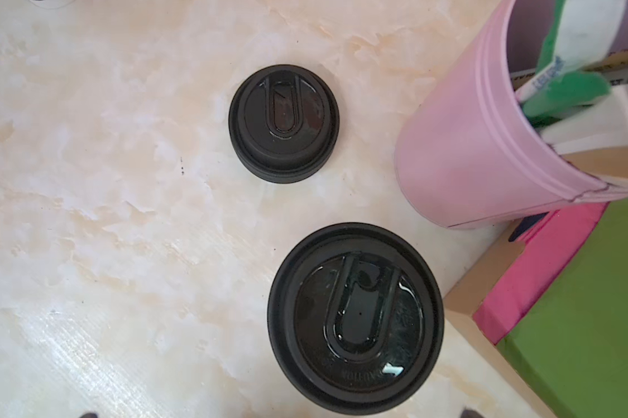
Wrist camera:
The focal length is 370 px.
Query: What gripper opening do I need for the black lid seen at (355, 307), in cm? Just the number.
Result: 8.6
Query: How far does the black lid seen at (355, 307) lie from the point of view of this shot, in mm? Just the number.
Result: 179
